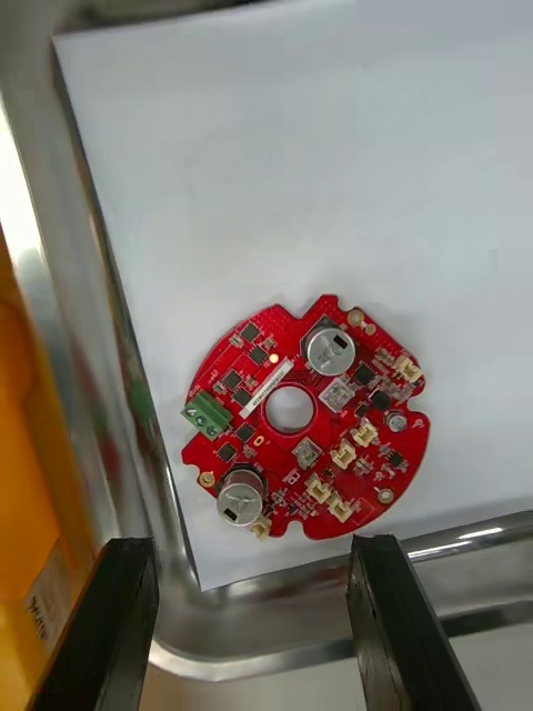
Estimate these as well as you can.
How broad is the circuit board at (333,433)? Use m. Close to 0.088 m.
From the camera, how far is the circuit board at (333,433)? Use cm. Roughly 16.5 cm from the viewpoint.
